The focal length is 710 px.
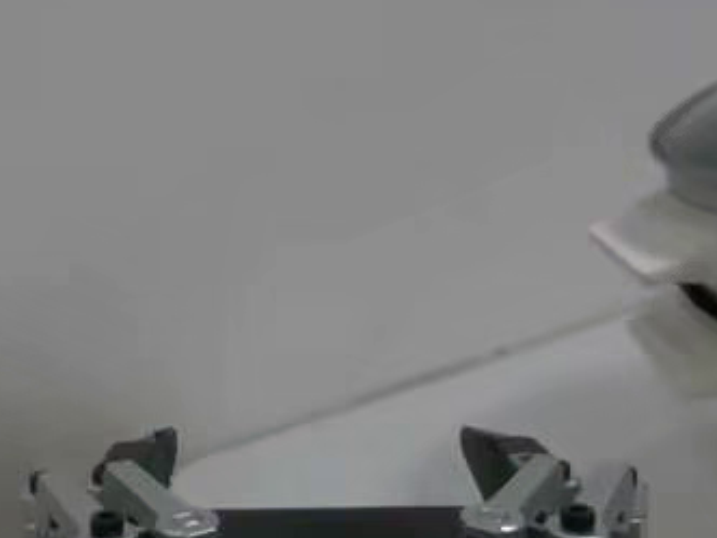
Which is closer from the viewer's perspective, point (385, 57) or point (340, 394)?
point (385, 57)

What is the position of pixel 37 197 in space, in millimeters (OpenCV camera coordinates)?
(-307, -68, 649)

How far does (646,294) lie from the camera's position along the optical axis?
2.293 ft

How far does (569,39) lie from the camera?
0.630 meters

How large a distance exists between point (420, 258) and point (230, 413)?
24.8cm

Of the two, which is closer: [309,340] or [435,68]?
[435,68]

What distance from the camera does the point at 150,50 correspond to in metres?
0.618

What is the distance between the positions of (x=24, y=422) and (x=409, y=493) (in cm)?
42.2

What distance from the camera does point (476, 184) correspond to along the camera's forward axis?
0.662 metres

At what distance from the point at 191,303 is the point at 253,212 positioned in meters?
0.110

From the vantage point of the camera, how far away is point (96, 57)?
61.8 centimetres

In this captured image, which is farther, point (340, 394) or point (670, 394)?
point (340, 394)

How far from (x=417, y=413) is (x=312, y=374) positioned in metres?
0.116

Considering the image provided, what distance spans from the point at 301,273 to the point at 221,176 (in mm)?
119

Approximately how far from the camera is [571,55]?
0.633m

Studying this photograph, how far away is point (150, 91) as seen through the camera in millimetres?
628

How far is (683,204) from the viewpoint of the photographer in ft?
1.099

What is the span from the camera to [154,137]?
0.639 m

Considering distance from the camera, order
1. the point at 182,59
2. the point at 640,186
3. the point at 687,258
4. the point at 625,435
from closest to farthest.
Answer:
1. the point at 687,258
2. the point at 625,435
3. the point at 182,59
4. the point at 640,186

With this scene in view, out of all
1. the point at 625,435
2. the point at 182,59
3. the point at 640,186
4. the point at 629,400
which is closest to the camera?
the point at 625,435

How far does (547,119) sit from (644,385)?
240 mm

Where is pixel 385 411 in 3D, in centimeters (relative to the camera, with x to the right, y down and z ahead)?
(2.4, 13.5, 67.9)

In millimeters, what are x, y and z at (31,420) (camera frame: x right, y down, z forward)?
(-344, 159, 710)
